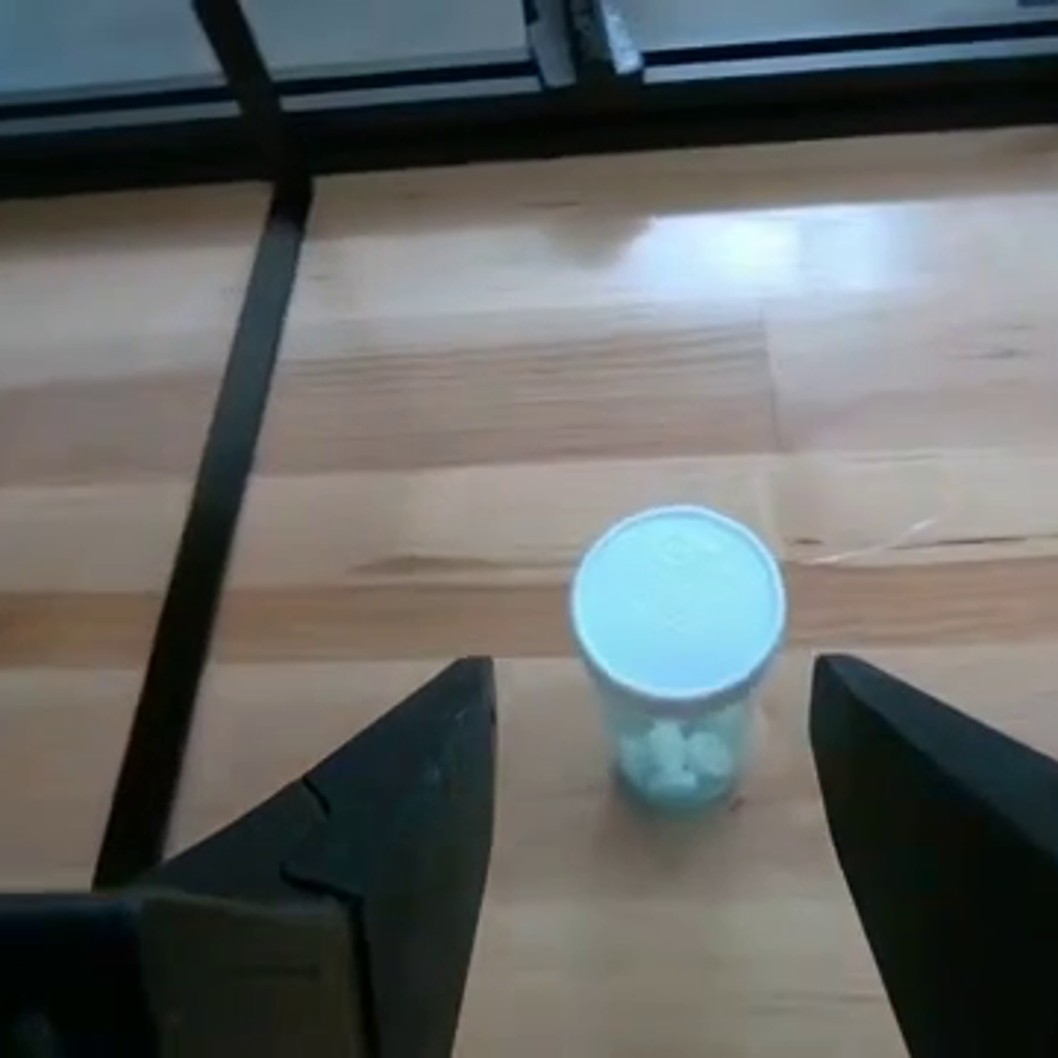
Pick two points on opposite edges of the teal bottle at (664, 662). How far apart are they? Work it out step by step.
Actual size ≈ 2.4 cm
Endpoints: (596, 683), (785, 626)
Size in the image = √((785 - 596)² + (683 - 626)²) = 197 px
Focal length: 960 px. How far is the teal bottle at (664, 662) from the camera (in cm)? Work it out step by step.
Depth = focal length · actual size / size in the image = 960 · 2.4 / 197 = 11.7 cm
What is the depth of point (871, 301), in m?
0.220
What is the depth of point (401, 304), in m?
0.233
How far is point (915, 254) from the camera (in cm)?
22.6
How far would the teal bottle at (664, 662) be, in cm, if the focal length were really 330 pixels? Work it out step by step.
Depth = focal length · actual size / size in the image = 330 · 2.4 / 197 = 4.0 cm
